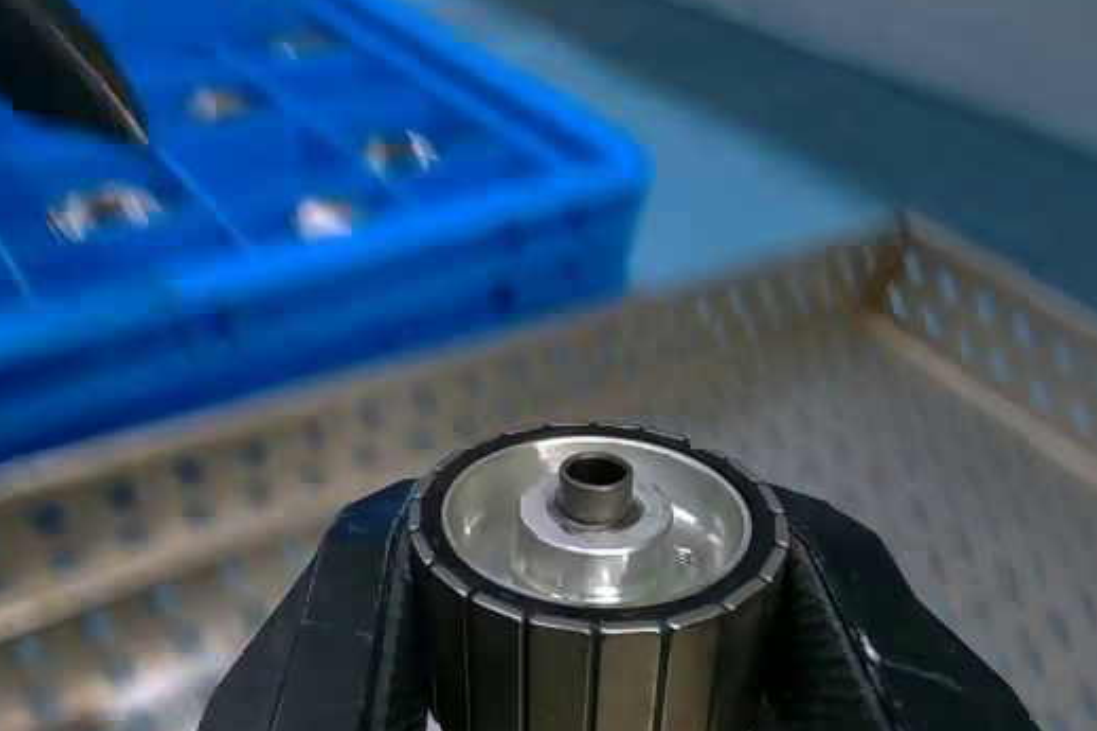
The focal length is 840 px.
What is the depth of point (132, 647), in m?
0.187
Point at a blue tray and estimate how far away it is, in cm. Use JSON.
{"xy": [466, 244], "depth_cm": 23.0}
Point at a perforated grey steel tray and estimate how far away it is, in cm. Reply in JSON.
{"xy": [28, 626], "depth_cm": 18.3}
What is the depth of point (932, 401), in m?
0.298
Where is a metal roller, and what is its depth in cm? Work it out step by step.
Pixel: (598, 564)
Endpoints: (424, 612), (765, 612)
Span in pixels = 765 − 424 = 341 px
True span ≈ 3.0 cm
Depth = focal length × true span ÷ span in pixels = 840 × 3.0 ÷ 341 = 7.4 cm
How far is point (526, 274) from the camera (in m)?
0.251
